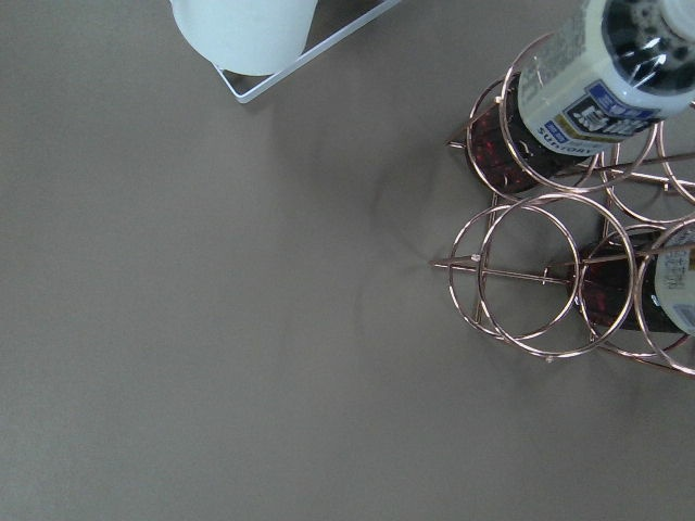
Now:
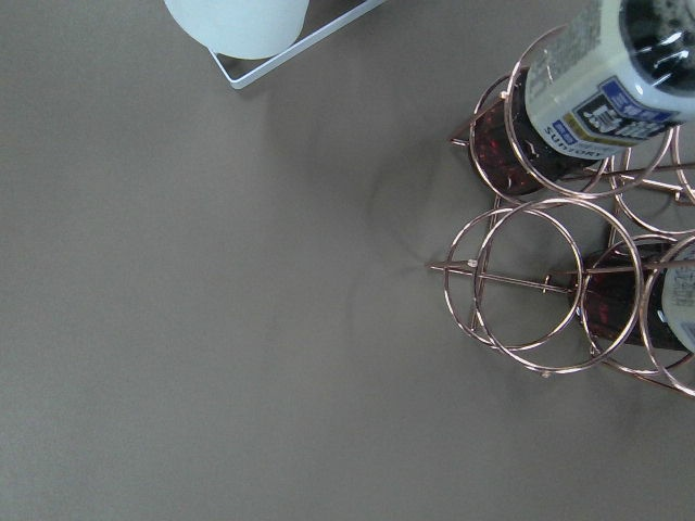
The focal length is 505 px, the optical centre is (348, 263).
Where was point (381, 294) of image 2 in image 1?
[389, 293]
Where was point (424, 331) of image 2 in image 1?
[431, 326]
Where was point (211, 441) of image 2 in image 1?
[232, 441]
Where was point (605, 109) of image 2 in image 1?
[592, 109]
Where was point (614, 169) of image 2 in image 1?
[604, 164]
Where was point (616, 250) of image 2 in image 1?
[610, 240]
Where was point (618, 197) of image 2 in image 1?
[609, 190]
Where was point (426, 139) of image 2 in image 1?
[425, 143]
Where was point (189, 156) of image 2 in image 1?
[200, 169]
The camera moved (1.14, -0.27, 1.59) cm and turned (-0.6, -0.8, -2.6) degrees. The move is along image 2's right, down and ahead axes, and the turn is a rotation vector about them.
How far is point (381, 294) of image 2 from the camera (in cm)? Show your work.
In image 1: (389, 293)
Lens distortion: small
Corrected for the turn = (389, 293) rotated by (0.6, 0.8, 2.6) degrees = (395, 290)
Shift in x = 395 - 381 = 14 px
Pixels from centre = 395 - 348 = 47 px
Depth = (focal length * move right - pixels from centre * move ahead) / shift = (505 * 1.14 - 47 * 1.59) / 14 = (575.7 - 74.73) / 14 = 500.97 / 14 = 35.8 cm
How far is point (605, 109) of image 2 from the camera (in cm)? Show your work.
In image 1: (592, 109)
Lens distortion: small
Corrected for the turn = (592, 109) rotated by (0.6, 0.8, 2.6) degrees = (608, 114)
Shift in y = 114 - 109 = 5 px, too small to triangulate
Depth by eye ~ 22.4 cm
